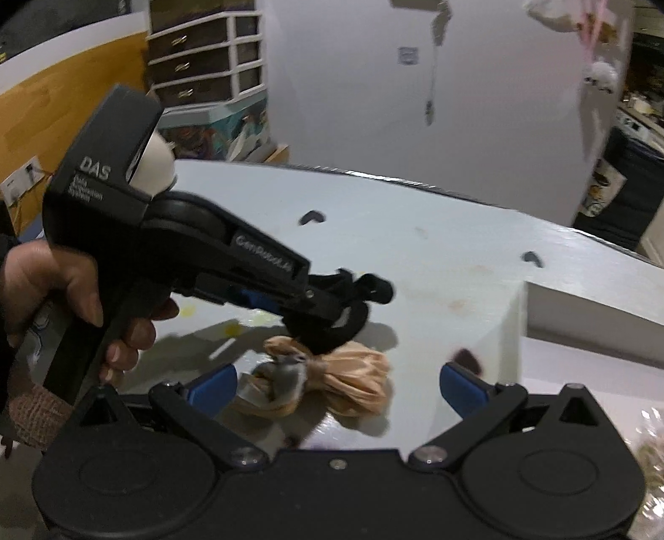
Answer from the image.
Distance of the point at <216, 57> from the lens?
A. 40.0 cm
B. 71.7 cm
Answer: B
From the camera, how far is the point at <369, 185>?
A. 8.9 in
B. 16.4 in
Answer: B
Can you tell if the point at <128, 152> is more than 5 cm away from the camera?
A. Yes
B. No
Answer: A
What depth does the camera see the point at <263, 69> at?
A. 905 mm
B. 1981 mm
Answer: A
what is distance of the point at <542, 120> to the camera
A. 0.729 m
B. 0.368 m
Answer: A
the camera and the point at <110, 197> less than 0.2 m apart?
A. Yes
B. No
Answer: A
